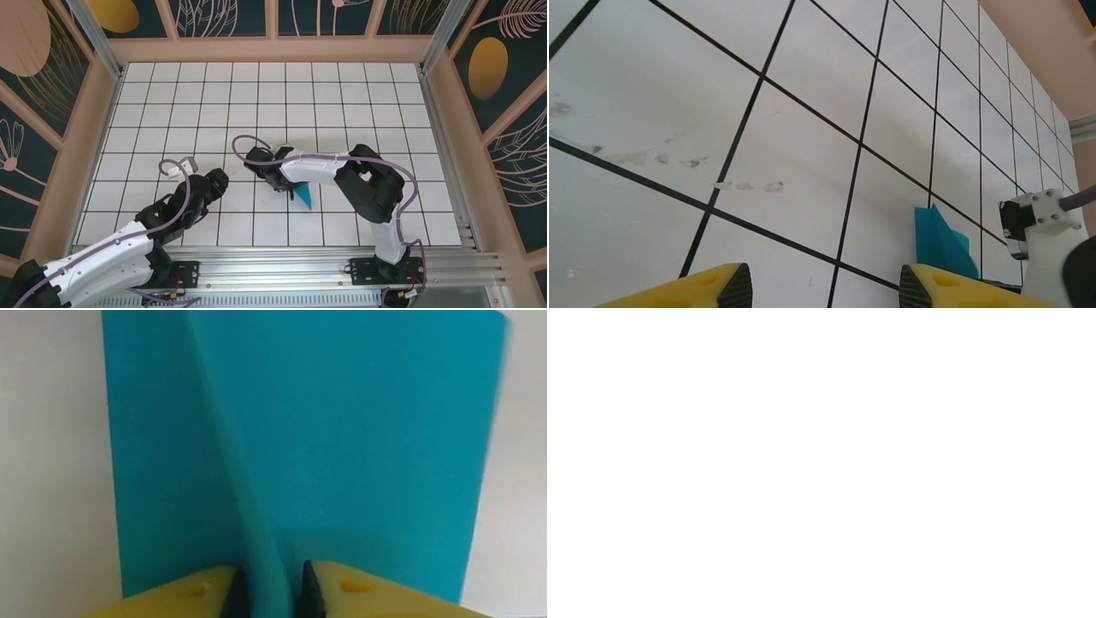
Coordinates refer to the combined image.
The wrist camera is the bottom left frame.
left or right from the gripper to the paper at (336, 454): right
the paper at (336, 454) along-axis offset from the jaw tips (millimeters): 16
